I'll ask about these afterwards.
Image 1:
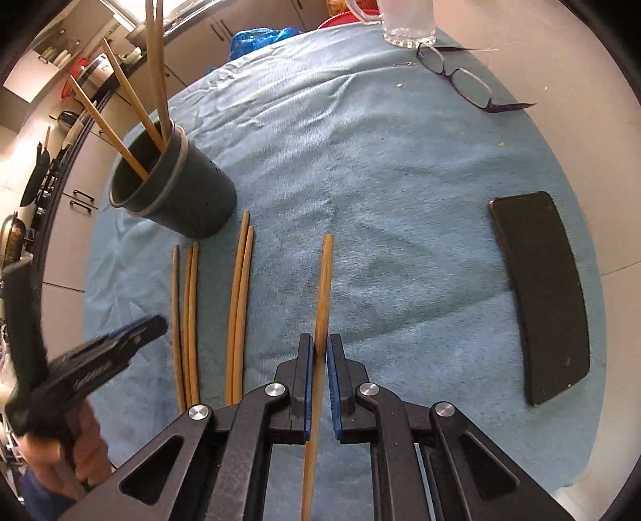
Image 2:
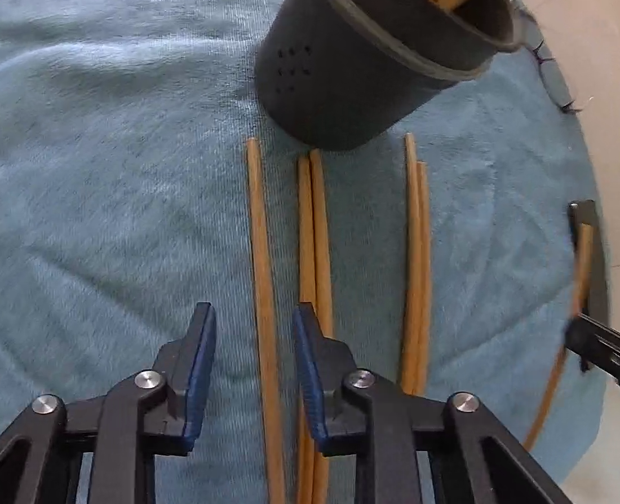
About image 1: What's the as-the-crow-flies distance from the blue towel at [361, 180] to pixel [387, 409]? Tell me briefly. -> About 6.8 inches apart.
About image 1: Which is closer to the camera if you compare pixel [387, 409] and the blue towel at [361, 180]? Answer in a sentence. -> It's pixel [387, 409].
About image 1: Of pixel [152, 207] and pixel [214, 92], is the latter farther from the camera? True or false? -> True.
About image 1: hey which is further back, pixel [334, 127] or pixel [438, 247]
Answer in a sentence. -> Pixel [334, 127] lies farther out.
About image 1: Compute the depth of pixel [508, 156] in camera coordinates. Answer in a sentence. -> Pixel [508, 156] sits about 6.0 inches away.
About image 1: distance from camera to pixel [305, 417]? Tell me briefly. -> About 2.6 inches.
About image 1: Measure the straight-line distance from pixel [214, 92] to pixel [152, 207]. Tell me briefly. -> About 11.6 inches apart.
